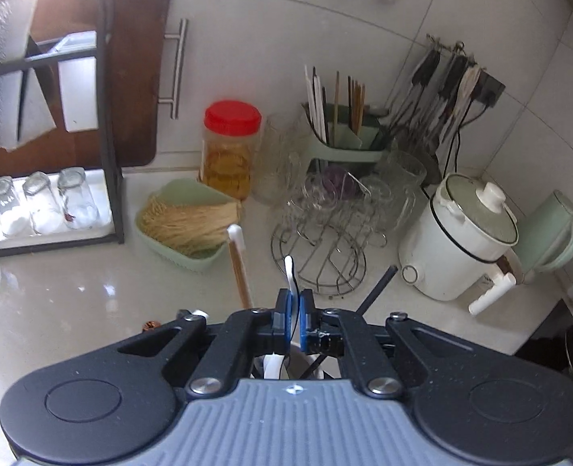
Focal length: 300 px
Is pixel (210, 74) more than 200 millimetres from where the picture was taken? Reply YES or NO. -> YES
How far away does pixel (306, 299) sit from the point where this was shot, in mm? -> The camera is 123 millimetres from pixel (306, 299).
the depth at pixel (408, 131), in mm? -> That's 574 millimetres.
Tell me the distance from the camera to pixel (407, 25). (Unit: mm) -> About 456 millimetres.
Based on this photo, what's the distance between pixel (210, 74) and pixel (343, 283), in mm? -> My estimate is 409 millimetres.
